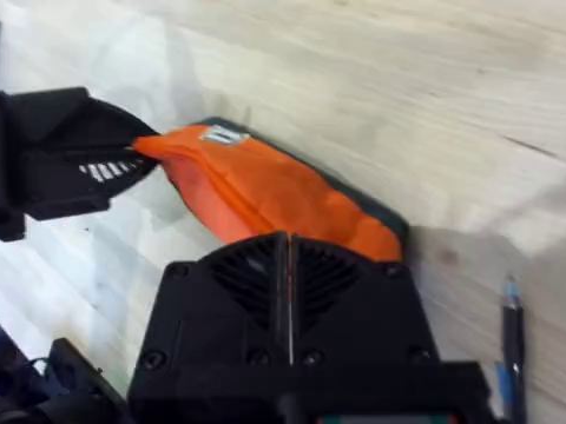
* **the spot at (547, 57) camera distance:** 0.258 m
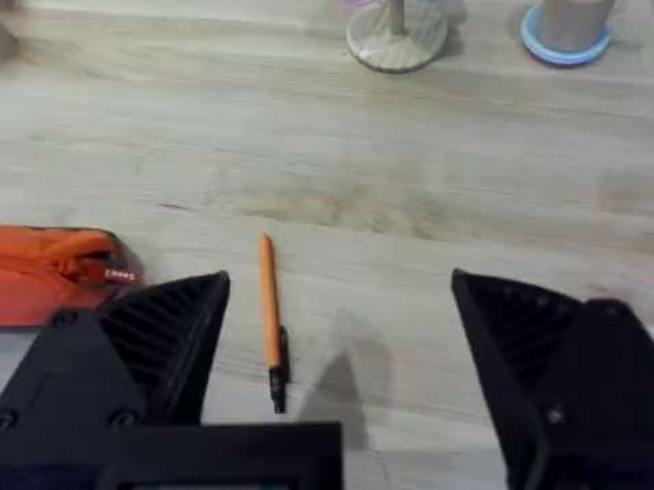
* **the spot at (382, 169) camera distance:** 0.442 m
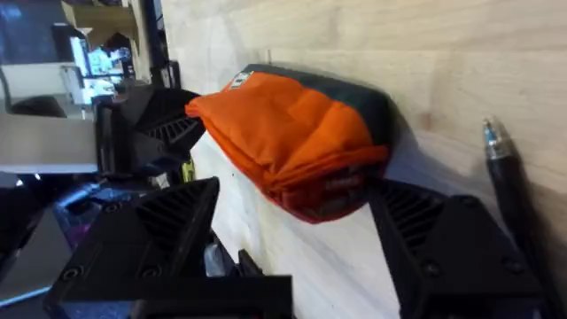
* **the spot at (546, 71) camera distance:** 0.134 m
